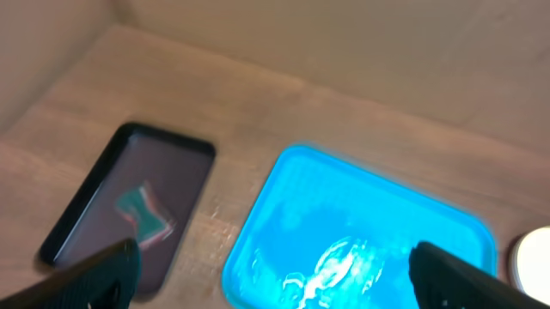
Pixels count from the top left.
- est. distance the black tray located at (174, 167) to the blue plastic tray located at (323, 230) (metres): 0.290
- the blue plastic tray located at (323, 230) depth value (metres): 0.485
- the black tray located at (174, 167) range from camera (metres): 0.512
